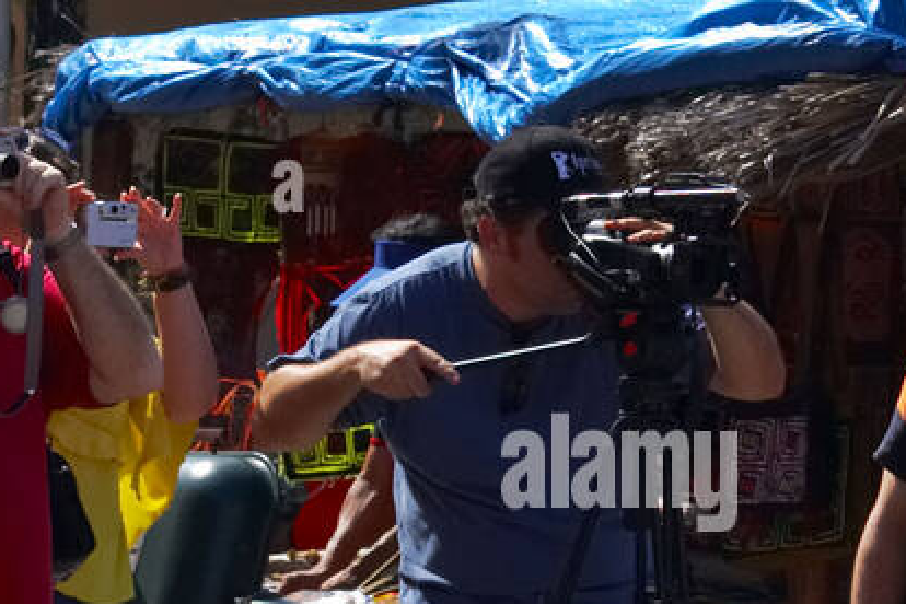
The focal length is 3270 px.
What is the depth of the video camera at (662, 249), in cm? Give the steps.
Edges: (562, 249), (737, 249)
Actual size ≈ 33.9 cm
Size in the image = 737 − 562 = 175 px
Depth = focal length × actual size ÷ size in the image = 3270 × 33.9 ÷ 175 = 633.4 cm
